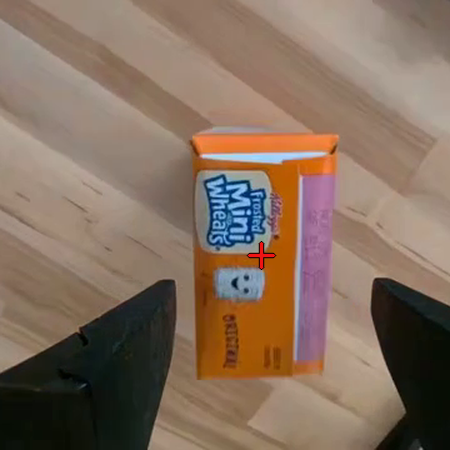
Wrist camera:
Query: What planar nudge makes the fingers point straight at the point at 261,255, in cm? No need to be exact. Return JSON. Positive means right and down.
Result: {"right_cm": 0, "down_cm": -1}
